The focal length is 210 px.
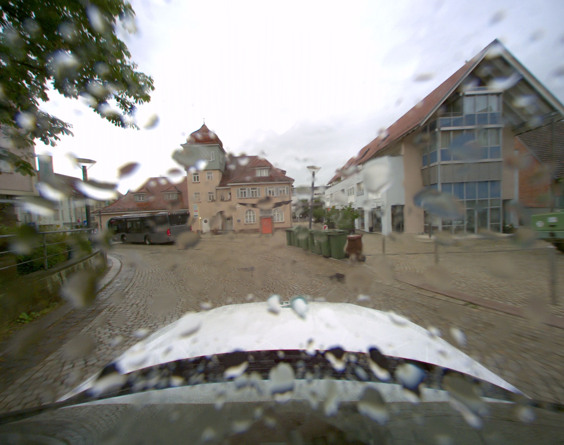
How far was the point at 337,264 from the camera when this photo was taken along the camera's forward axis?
7347mm

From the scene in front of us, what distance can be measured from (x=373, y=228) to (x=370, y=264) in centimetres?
2342

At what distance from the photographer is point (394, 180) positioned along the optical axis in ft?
64.5

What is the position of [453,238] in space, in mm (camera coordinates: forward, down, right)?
(16324, 1351, 12985)

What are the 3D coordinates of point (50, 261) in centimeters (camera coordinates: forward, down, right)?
(492, 93, -549)

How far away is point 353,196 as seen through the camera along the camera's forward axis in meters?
30.1

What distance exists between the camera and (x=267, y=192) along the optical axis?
3008 centimetres

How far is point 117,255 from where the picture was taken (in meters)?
13.7

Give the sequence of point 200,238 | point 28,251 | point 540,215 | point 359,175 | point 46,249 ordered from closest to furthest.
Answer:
point 28,251 → point 46,249 → point 540,215 → point 200,238 → point 359,175

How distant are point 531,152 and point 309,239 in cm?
3299

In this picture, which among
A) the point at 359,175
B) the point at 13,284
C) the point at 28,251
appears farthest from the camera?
the point at 359,175

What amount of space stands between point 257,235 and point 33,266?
20886 mm

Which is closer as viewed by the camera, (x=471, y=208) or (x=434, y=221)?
(x=471, y=208)

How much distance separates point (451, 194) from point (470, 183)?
1833mm

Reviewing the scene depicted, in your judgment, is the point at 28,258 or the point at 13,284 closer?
the point at 13,284

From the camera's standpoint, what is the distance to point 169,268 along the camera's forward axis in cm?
837

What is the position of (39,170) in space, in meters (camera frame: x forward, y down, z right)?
(3.46, -0.81, -4.04)

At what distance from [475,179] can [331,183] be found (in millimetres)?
31294

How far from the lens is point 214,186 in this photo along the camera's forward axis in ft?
107

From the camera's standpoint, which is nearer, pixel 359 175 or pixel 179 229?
pixel 179 229

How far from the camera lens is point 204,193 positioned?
32.6 m

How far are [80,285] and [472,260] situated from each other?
1138cm

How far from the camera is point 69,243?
5.98 m
